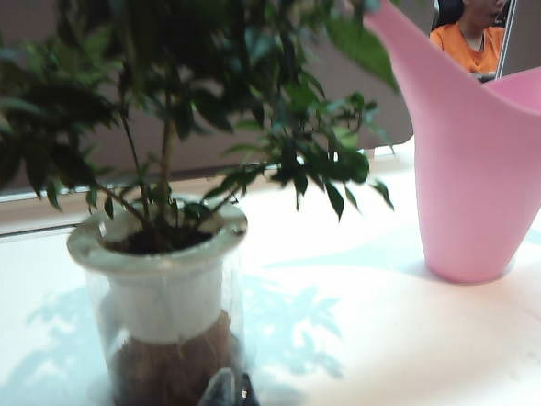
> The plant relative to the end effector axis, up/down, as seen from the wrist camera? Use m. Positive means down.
-0.054
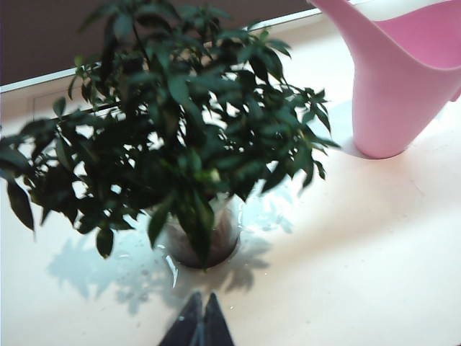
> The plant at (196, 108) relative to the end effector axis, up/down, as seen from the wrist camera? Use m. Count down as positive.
-0.025
